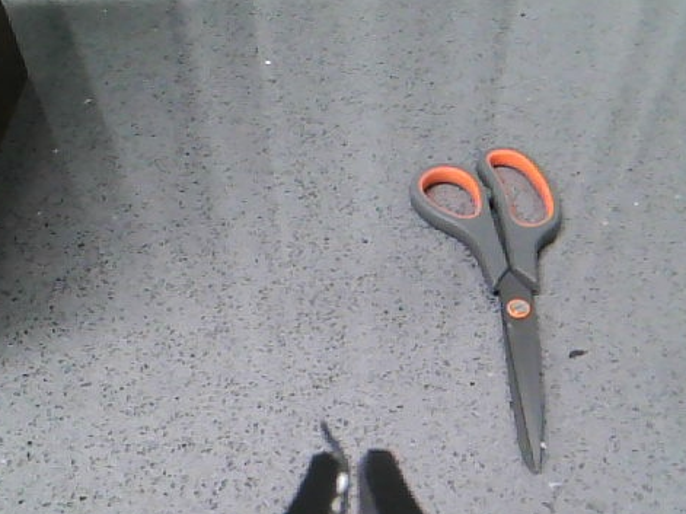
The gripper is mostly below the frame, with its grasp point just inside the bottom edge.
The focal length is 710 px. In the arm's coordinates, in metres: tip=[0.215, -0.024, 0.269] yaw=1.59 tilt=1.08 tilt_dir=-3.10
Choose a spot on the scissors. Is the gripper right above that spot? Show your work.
Scissors: pixel (511, 302)
Spot straight below the gripper: below the image
Offset right in the image ≈ 0.068 m
Offset up in the image ≈ 0.172 m
Image right, in the arm's axes = (cos(yaw), sin(yaw)) = (cos(1.59), sin(1.59)) = (-0.019, 1.000)
Image up, in the arm's axes = (-sin(yaw), cos(yaw)) = (-1.000, -0.019)
Move = offset right × image right + offset up × image up = 0.068 × (-0.019, 1.000) + 0.172 × (-1.000, -0.019) = (-0.173, 0.065) m
New position = tip + move = (0.215, -0.024) + (-0.173, 0.065) = (0.042, 0.041) m
Length of the move = √((-0.173)² + 0.065²) = 0.185 m
Lined up (within 0.02 m)? 0.185 ≥ 0.02, so no
